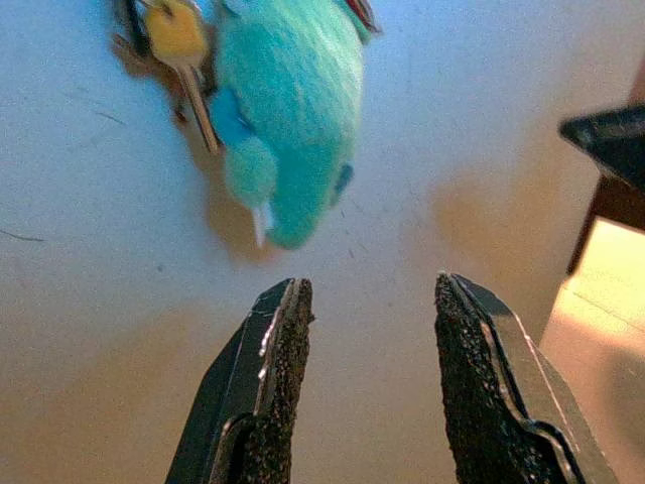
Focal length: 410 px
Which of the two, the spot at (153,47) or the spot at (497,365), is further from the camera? the spot at (153,47)
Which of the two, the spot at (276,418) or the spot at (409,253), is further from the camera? the spot at (409,253)
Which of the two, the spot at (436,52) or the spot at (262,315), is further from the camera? the spot at (436,52)
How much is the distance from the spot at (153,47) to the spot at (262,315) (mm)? approximately 102 millimetres
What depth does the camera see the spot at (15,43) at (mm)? approximately 122 millimetres
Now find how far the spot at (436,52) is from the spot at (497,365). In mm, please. approximately 182 millimetres
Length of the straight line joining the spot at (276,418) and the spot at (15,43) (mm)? approximately 133 millimetres
